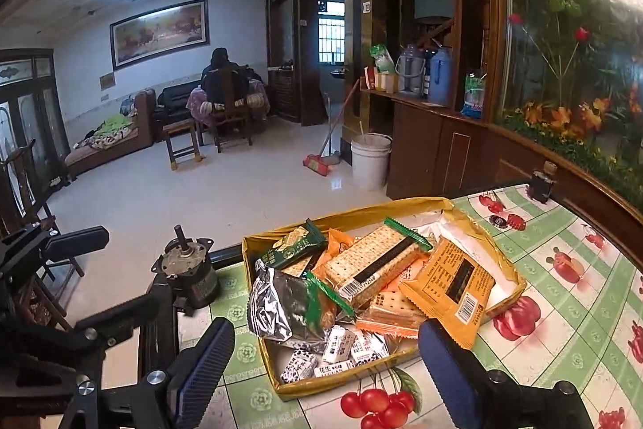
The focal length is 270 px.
The span of the silver packet at [289, 312] from edge to edge is 0.08m.
The actual distance between the yellow box at [348, 220] and the silver packet at [289, 312] is close to 0.16m.
